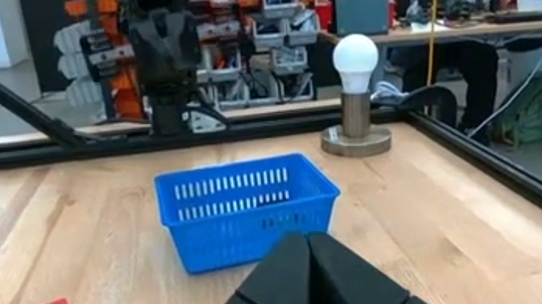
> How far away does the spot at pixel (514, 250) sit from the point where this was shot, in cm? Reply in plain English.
The spot at pixel (514, 250) appears at a camera distance of 43.9 centimeters.
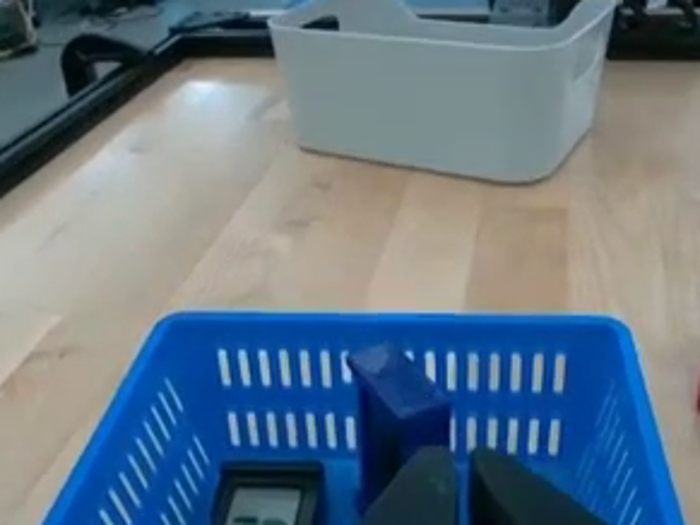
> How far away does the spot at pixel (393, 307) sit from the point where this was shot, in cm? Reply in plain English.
The spot at pixel (393, 307) appears at a camera distance of 36.7 centimeters.
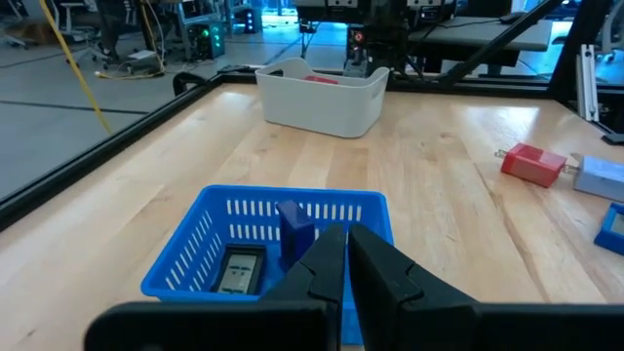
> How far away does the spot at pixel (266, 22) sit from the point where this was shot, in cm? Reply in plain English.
The spot at pixel (266, 22) appears at a camera distance of 545.3 centimeters.
